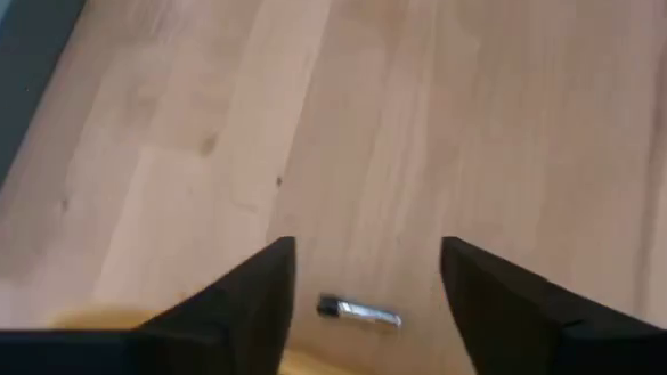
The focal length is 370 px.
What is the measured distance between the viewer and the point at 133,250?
0.217 meters

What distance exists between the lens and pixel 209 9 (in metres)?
0.248

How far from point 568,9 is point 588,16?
0.012 meters

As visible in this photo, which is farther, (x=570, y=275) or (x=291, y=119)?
(x=291, y=119)

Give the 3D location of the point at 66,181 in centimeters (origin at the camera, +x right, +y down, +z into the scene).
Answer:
(-16.7, -0.4, 23.3)

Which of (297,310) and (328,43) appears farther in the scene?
(328,43)

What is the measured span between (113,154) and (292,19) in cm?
14.1

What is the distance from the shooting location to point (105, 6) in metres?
0.261

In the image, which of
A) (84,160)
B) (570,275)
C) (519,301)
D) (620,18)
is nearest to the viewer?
(519,301)

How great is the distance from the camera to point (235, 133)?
22.4 cm

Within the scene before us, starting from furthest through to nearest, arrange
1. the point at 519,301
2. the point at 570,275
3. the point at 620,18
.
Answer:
1. the point at 620,18
2. the point at 570,275
3. the point at 519,301

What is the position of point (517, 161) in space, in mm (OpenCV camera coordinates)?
(99, -14, 197)

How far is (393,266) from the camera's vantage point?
0.194 metres

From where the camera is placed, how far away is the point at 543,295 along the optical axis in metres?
0.069

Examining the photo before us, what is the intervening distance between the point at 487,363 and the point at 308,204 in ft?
0.455

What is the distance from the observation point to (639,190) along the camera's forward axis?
0.185 meters

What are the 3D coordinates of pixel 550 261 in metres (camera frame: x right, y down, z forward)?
(0.110, 0.038, 0.183)

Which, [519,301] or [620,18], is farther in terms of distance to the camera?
[620,18]

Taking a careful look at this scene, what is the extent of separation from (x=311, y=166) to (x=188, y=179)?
7.5cm

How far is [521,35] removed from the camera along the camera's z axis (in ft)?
0.698

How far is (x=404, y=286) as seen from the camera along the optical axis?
0.191 m

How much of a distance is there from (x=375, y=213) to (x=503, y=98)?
97mm

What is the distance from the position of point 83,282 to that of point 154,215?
5.6cm
